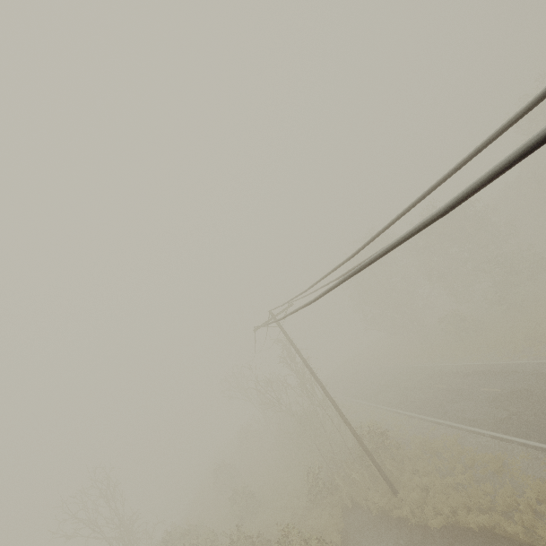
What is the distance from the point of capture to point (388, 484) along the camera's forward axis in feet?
50.1

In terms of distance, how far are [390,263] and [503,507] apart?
3348cm

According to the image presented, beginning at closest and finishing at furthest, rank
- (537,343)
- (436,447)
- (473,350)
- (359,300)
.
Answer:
(436,447) → (537,343) → (473,350) → (359,300)

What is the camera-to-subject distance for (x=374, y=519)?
1527 cm

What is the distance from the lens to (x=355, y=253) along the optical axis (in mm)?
6102

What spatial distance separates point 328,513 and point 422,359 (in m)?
21.4

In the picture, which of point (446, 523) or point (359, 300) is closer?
point (446, 523)

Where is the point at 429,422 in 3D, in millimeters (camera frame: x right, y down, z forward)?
(11210, 10676, 20066)

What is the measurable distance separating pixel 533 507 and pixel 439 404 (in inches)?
426

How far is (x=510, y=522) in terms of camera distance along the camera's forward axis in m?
10.6

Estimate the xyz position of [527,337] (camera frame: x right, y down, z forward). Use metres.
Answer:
(21.16, 5.39, 23.29)

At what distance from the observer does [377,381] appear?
3447 cm

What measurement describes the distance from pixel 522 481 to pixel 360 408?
751 inches

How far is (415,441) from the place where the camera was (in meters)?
18.2

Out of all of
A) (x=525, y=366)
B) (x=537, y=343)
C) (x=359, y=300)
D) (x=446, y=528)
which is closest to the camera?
(x=446, y=528)

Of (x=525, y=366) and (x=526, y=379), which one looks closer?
(x=526, y=379)

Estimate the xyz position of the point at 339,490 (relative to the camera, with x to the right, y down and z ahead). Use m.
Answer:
(4.27, 13.88, 18.02)

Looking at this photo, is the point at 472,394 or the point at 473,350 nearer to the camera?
the point at 472,394

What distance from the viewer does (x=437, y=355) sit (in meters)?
31.4

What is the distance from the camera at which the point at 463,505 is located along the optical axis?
12.6 meters
